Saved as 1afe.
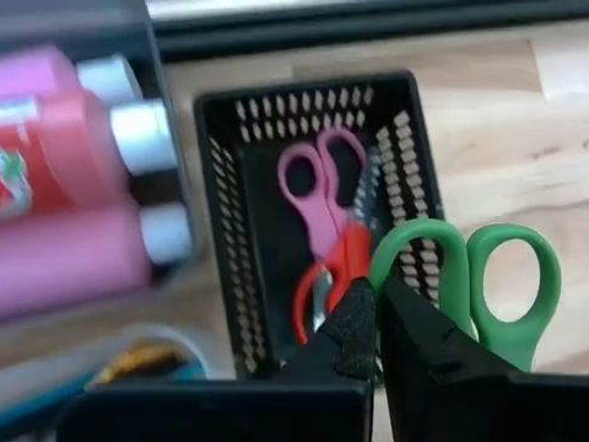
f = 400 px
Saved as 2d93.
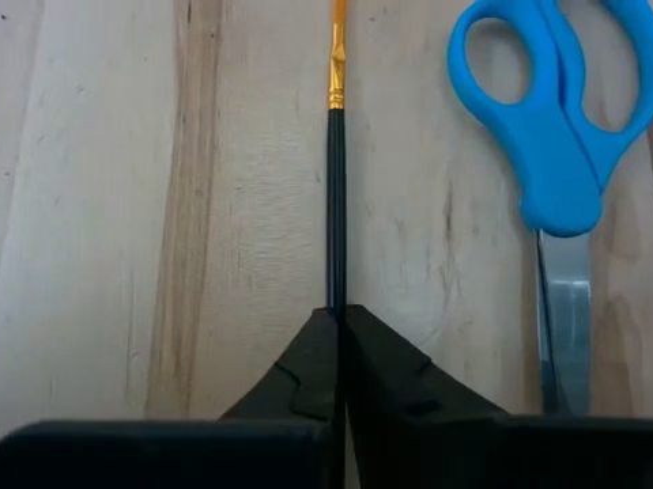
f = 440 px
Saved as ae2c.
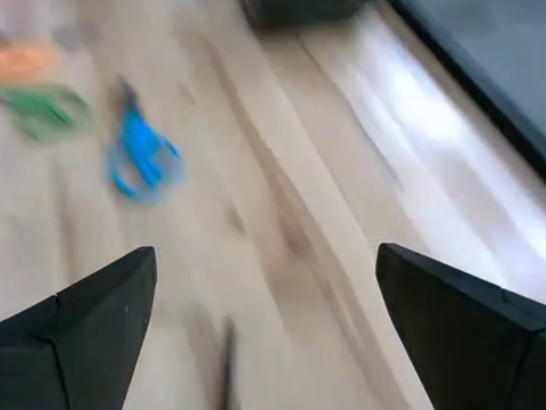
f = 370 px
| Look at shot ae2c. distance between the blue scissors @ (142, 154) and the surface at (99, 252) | 0.087 m. |
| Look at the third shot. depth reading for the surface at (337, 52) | 0.405 m. |
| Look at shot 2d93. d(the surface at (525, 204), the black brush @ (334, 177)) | 0.046 m. |
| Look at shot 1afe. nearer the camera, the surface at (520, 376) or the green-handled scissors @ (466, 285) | The surface at (520, 376). |
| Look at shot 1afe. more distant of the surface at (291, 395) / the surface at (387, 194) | The surface at (387, 194). |
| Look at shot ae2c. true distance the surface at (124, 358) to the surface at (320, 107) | 0.316 m. |
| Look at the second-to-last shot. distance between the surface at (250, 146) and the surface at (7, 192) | 0.065 m. |
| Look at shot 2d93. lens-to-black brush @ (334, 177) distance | 0.111 m. |
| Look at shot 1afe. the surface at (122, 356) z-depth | 0.225 m. |
